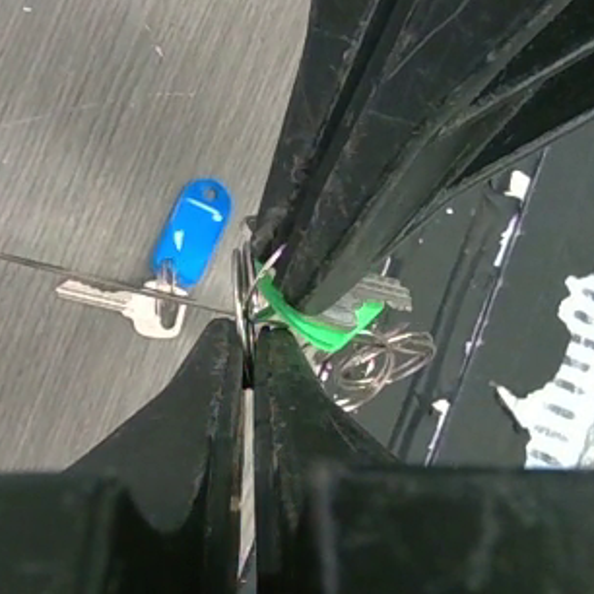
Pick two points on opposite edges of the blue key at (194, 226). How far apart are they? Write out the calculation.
Actual size ≈ 4.3 cm
Edges: (172, 274), (216, 181)
Size in pixels = √((216 - 172)² + (274 - 181)²) = 103 px
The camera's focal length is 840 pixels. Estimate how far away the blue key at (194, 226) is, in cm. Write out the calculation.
Depth = focal length × actual size / size in pixels = 840 × 4.3 / 103 = 35.1 cm
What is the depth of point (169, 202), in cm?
35.4
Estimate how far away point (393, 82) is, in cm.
9.8
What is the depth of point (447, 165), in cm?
12.1
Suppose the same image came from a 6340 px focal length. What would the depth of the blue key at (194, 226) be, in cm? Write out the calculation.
Depth = focal length × actual size / size in pixels = 6340 × 4.3 / 103 = 264.7 cm
